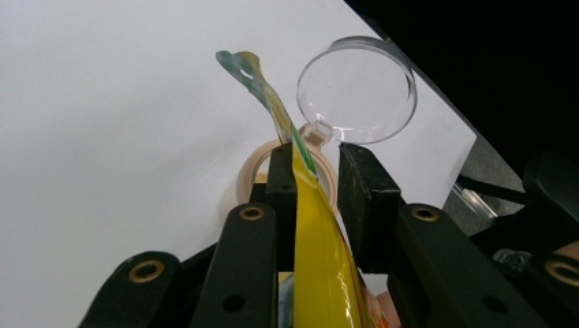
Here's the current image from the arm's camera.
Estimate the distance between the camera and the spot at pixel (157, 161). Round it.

Approximately 0.28 meters

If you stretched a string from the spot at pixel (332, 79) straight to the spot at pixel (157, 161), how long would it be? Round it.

Approximately 0.18 meters

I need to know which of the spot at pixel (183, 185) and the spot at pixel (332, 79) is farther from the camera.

The spot at pixel (183, 185)

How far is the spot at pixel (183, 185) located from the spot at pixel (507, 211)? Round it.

Approximately 1.60 meters

